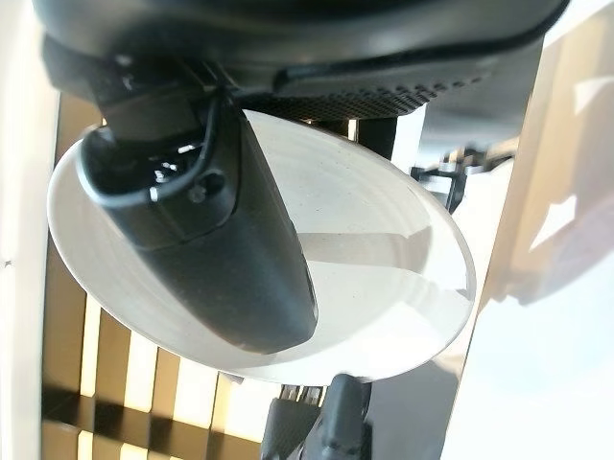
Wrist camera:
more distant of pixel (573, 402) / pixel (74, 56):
pixel (573, 402)
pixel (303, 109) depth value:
3 in
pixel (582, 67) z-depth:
4 in
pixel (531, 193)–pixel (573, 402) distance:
3 in
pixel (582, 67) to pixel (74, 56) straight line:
6 in
